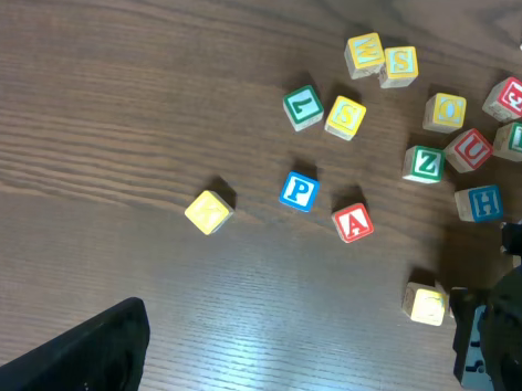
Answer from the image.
Sweeping your eyes left to right across the picture, which one do you see second, the yellow cube located at [344, 120] or the block located at [209, 212]?
the yellow cube
If the photo were read like a map with north at the top, which of the yellow cube located at [344, 120] or the block located at [209, 212] would be further south?
the block
After a horizontal flip of this frame, like a selfie preview, where would the yellow cube located at [344, 120] appear: right or left?
left
